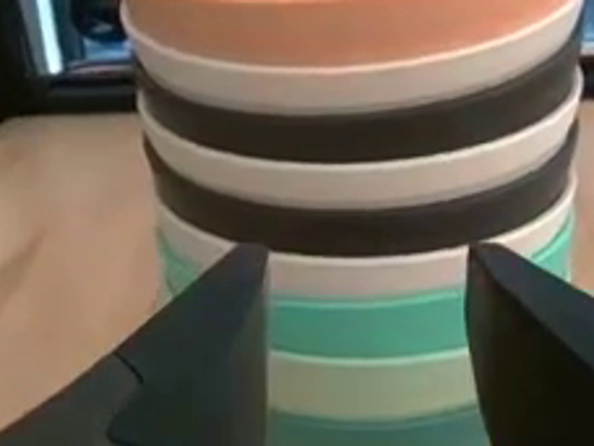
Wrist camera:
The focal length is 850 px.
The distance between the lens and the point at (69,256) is 21.1 in.
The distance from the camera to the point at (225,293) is 3.5 in.
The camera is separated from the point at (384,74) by 8.5 in.
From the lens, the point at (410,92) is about 8.6 in away.
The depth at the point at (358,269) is 9.7 in.
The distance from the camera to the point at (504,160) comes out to 9.5 in.
